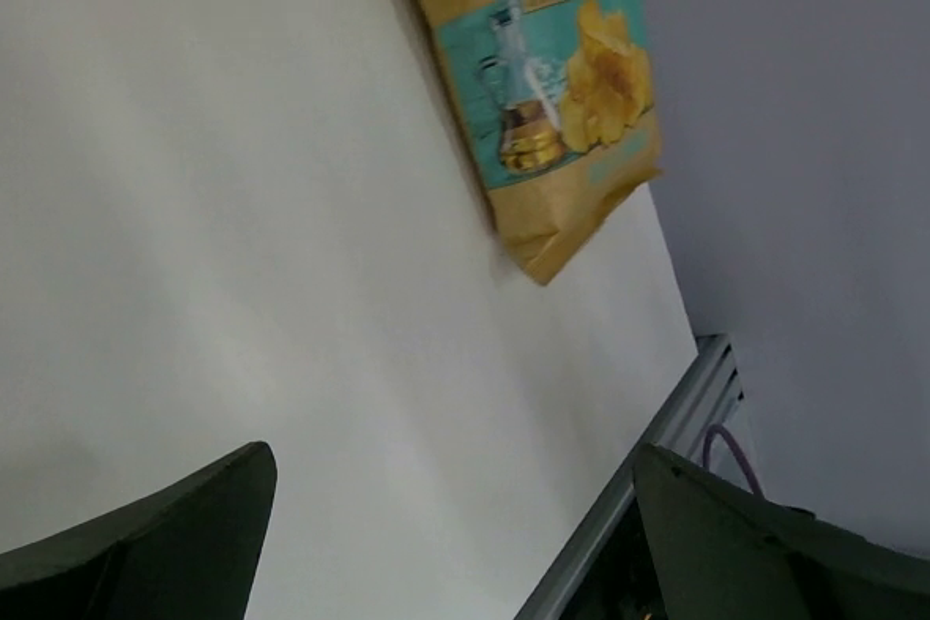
the bag seen at 546,78 approach depth from fingertips:
25.2 cm
the bag seen at 546,78 offset left or right of the gripper:
4.3 cm to the right
